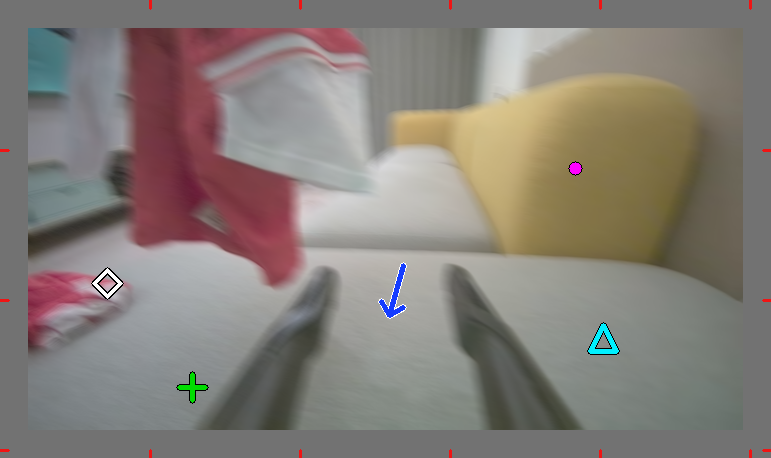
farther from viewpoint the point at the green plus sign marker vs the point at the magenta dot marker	point at the magenta dot marker
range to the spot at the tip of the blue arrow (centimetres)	32.8
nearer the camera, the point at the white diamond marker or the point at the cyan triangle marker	point at the cyan triangle marker
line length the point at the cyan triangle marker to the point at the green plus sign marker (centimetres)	41.3
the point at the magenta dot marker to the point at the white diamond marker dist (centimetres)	77.4
